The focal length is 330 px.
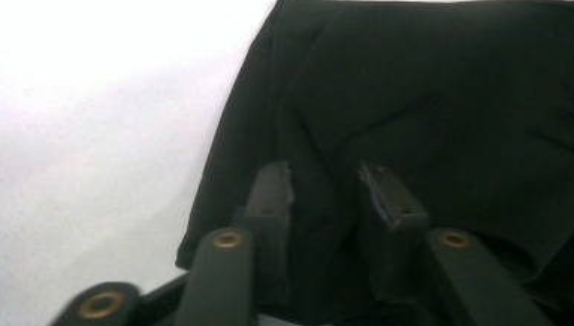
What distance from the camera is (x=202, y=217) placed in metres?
0.09

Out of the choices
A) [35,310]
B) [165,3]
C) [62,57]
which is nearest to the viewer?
[35,310]

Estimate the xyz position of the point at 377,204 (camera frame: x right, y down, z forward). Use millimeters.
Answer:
(23, 10, 82)

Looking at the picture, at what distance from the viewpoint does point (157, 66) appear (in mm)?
137

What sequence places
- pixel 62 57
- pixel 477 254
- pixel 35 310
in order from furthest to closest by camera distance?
pixel 62 57, pixel 35 310, pixel 477 254

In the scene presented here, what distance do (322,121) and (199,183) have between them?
0.156 feet

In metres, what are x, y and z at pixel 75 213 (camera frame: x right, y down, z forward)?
(-0.069, 0.016, 0.105)

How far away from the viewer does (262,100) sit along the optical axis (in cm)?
11.9

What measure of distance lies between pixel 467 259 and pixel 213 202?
0.07 meters

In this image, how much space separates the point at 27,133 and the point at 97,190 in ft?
0.11

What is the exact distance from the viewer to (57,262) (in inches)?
3.85

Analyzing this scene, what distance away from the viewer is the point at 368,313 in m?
0.09

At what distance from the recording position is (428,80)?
0.469ft

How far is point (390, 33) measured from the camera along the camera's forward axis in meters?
0.15

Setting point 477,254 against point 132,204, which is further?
point 132,204

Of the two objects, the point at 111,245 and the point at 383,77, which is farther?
the point at 383,77

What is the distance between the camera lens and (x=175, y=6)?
155mm

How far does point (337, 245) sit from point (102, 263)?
7.2cm

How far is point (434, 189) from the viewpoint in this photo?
0.12 meters

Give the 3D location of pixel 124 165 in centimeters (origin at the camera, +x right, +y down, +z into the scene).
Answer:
(-5.7, 0.1, 11.5)

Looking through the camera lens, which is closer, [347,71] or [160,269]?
[160,269]

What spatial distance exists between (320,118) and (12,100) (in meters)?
0.11

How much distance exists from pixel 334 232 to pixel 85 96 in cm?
10.7
